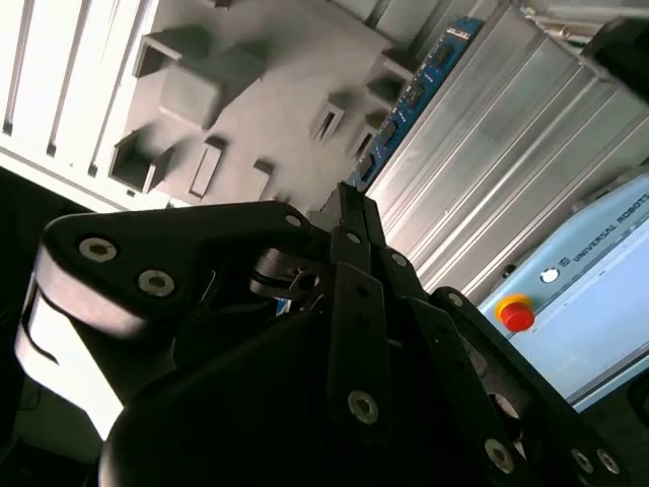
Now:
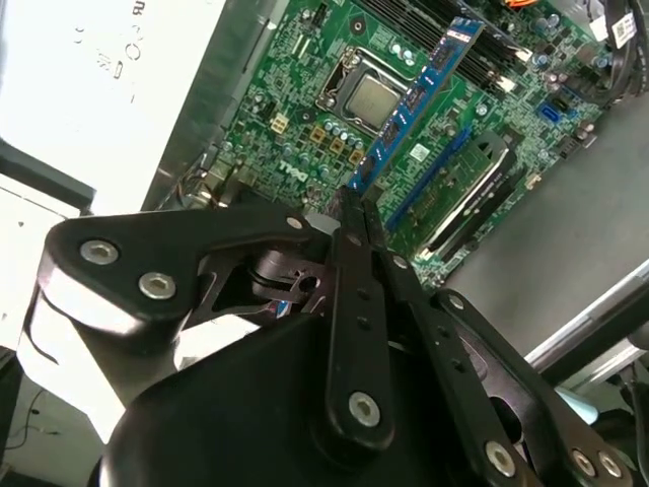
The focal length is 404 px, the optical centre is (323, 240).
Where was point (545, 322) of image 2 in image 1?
out of view
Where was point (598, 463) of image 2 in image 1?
on the gripper
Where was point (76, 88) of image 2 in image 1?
out of view
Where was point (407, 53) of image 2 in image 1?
out of view
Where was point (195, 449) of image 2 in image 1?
on the gripper
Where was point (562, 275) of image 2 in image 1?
out of view
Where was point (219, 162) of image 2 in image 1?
out of view
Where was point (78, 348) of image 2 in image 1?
on the gripper
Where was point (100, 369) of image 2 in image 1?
on the gripper
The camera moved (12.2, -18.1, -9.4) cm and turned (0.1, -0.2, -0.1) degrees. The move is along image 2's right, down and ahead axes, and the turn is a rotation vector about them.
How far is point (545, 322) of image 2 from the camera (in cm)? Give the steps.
Match in image 1: out of view, so can't triangulate
Estimated depth ≈ 25.1 cm
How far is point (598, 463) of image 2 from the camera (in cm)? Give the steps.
Match in image 1: it moves with the camera, so can't triangulate
Estimated depth ≈ 8.2 cm
